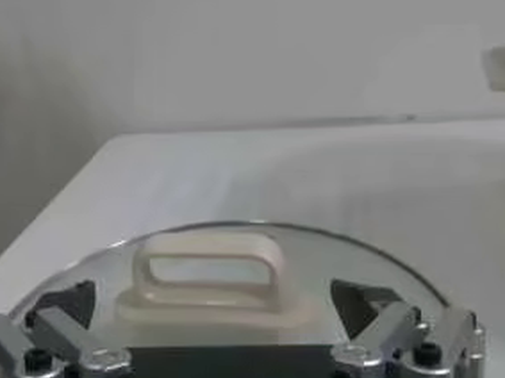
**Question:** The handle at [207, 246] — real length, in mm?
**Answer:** About 85 mm.

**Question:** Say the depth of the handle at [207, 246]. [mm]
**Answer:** About 320 mm.

